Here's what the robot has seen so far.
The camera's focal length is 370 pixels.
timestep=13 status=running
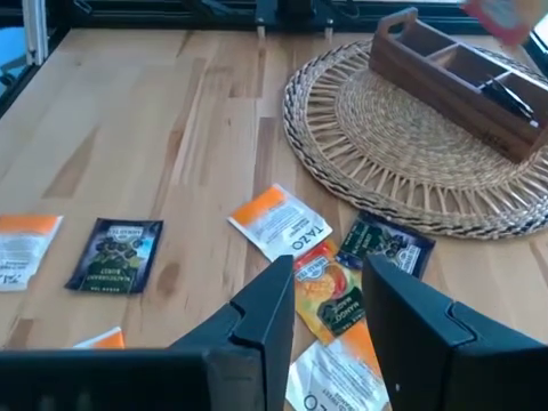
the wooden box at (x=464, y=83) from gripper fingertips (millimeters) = 387
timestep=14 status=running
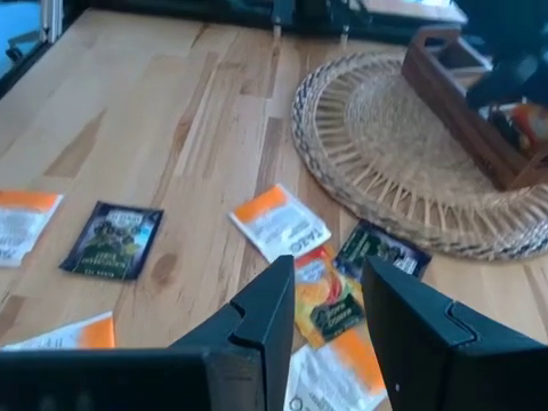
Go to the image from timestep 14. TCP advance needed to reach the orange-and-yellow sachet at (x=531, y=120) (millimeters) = 285
